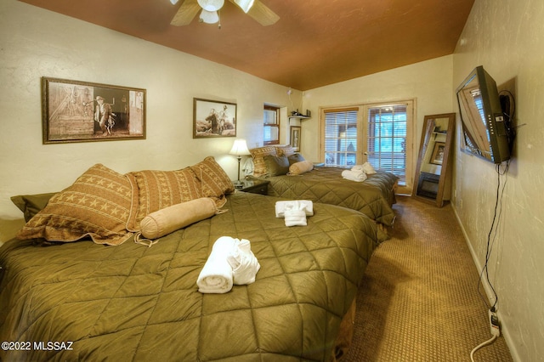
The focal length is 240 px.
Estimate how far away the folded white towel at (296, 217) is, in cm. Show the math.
Endpoints: (284, 218), (306, 218)
True size ~ 16.2 cm
Size in pixels = 306 - 284 = 22 px
Depth = focal length * true size / size in pixels = 240 * 16.2 / 22 = 176.7 cm
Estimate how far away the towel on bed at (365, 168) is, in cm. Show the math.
Endpoints: (353, 166), (376, 172)
True size ~ 36.3 cm
Size in pixels = sqrt((376 - 353)**2 + (172 - 166)**2) = 24 px
Depth = focal length * true size / size in pixels = 240 * 36.3 / 24 = 363.0 cm
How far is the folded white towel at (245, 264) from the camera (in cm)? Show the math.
Endpoints: (237, 238), (248, 284)
True size ~ 21.1 cm
Size in pixels = sqrt((248 - 237)**2 + (284 - 238)**2) = 47 px
Depth = focal length * true size / size in pixels = 240 * 21.1 / 47 = 107.7 cm
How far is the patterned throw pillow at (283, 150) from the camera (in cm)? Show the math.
Endpoints: (276, 151), (294, 150)
True size ~ 34.1 cm
Size in pixels = sqrt((294 - 276)**2 + (151 - 150)**2) = 18 px
Depth = focal length * true size / size in pixels = 240 * 34.1 / 18 = 454.7 cm
